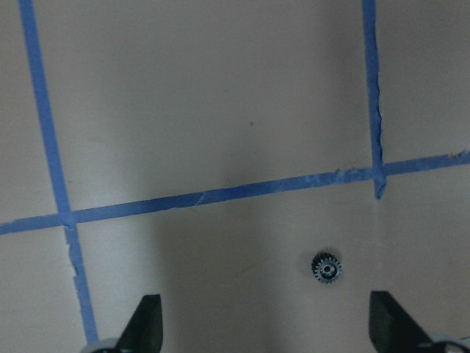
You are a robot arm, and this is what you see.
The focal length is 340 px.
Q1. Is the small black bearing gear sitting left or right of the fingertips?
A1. right

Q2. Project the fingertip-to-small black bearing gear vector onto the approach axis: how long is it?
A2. roughly 106 mm

